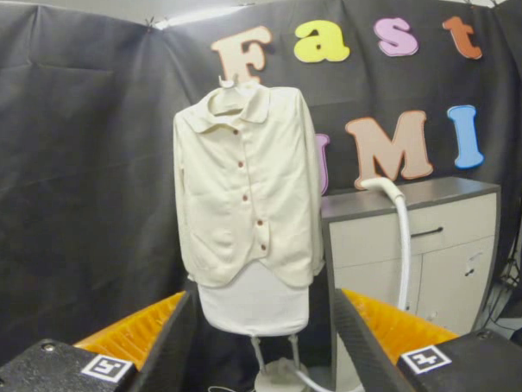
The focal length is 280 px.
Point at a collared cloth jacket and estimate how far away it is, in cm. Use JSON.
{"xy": [245, 152], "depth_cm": 76.3}
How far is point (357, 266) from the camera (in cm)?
69.3
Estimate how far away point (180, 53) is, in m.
1.099
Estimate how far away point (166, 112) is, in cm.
103.4
